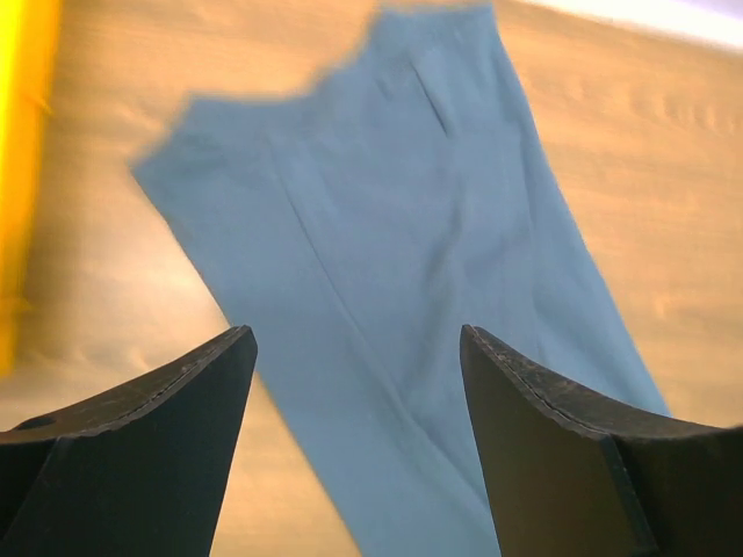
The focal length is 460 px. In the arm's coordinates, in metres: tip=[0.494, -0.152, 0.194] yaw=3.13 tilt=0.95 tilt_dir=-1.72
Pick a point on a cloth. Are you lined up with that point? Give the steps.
Cloth: at (365, 215)
Going straight down, the gripper lands at: (319, 319)
Gap right in the picture ≈ 0.030 m
Gap up in the picture ≈ 0.072 m
Picture right, in the arm's axes = (cos(yaw), sin(yaw)) = (cos(3.13), sin(3.13)) = (-1.000, 0.012)
Picture up, in the arm's axes = (-sin(yaw), cos(yaw)) = (-0.012, -1.000)
Move = gap right × picture right + gap up × picture up = 0.030 × (-1.000, 0.012) + 0.072 × (-0.012, -1.000) = (-0.031, -0.072) m
New position = tip + move = (0.494, -0.152) + (-0.031, -0.072) = (0.463, -0.224) m
Distance to move = √((-0.031)² + (-0.072)²) = 0.078 m
Lined up (within 0.02 m)? 0.078 ≥ 0.02, so no
